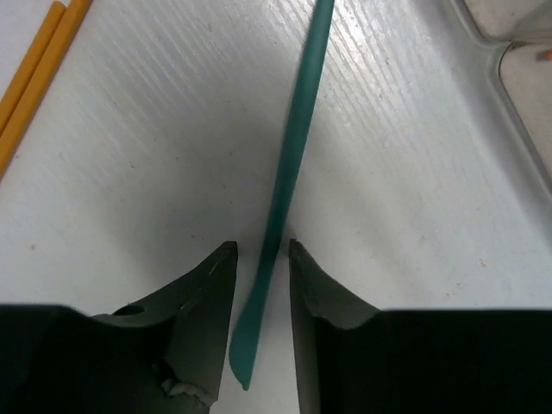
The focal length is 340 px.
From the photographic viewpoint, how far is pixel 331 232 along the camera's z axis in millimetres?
146

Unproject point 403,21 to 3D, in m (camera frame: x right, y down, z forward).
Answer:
(0.043, -0.065, 0.114)

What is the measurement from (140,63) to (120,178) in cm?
4.5

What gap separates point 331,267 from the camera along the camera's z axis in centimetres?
15.4

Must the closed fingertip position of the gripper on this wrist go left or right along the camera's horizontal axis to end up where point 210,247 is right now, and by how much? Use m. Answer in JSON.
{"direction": "left", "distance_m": 0.023}

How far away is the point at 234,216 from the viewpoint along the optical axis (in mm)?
143

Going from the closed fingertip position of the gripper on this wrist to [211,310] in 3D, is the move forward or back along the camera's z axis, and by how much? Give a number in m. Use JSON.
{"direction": "back", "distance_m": 0.053}

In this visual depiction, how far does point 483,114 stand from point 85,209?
16.3 cm

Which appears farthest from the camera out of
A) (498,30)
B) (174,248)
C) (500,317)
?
(174,248)

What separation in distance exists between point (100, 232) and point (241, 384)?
4.31 inches

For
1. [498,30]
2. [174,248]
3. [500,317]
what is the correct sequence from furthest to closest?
[174,248]
[498,30]
[500,317]

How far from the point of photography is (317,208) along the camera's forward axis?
0.465 feet

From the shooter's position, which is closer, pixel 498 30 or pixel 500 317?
pixel 500 317

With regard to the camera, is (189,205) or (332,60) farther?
(189,205)

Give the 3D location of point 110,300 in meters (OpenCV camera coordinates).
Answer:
(-0.079, 0.042, 0.160)

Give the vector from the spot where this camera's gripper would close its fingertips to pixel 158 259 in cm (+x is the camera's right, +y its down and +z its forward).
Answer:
(-4.6, 0.4, 0.1)

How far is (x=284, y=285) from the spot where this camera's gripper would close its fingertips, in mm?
21

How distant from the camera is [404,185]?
13.8 centimetres

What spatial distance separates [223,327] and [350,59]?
10.5cm

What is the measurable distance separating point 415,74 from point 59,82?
0.422 ft

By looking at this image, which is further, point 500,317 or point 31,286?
point 31,286

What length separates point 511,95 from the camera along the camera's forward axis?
12.3cm

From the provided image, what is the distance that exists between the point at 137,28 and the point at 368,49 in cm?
8.0

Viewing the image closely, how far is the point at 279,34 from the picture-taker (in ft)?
0.38

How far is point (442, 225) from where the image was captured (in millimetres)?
146

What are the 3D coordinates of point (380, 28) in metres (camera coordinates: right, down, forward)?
(0.036, -0.063, 0.115)

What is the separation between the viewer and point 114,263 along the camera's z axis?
15.1cm
